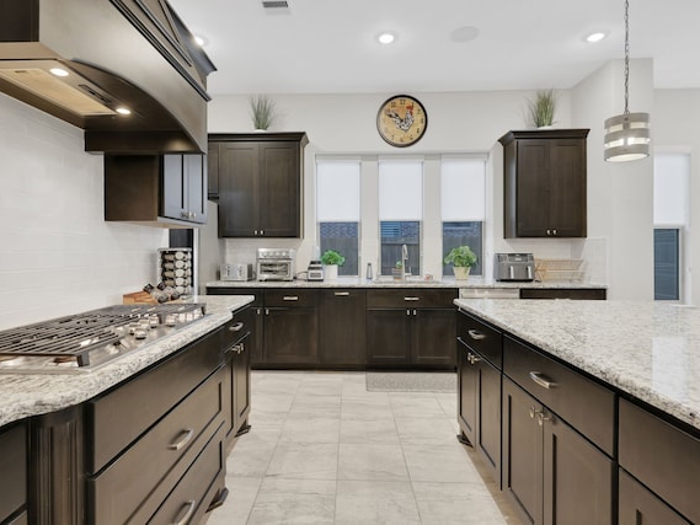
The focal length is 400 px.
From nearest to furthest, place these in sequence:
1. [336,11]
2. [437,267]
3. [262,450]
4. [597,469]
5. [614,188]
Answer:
[597,469]
[262,450]
[336,11]
[614,188]
[437,267]

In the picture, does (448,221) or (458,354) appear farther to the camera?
(448,221)

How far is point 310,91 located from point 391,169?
1.35 m

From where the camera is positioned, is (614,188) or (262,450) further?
(614,188)

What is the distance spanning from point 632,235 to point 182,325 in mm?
4380

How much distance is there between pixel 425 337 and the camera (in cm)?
426

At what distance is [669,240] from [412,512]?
471 cm

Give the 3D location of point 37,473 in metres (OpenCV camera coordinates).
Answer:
(-0.65, 0.44, 0.81)

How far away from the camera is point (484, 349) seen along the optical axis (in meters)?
2.15

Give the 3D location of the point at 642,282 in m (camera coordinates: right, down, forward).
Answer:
(2.96, 0.20, 4.16)

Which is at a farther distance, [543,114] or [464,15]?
[543,114]

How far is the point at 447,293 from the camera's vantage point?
4238mm

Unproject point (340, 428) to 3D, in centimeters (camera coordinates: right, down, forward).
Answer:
(-7, 119, 287)

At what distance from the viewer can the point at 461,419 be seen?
102 inches

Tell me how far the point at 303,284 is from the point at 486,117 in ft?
9.74

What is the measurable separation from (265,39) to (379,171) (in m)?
2.00

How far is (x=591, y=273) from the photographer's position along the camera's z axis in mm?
4464

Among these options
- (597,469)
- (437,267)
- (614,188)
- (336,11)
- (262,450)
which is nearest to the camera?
(597,469)

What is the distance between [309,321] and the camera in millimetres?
4241

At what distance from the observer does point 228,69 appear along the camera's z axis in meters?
4.21

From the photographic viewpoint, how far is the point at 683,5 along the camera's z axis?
3328mm

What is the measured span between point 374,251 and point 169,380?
381 cm

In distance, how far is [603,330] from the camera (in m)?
1.61
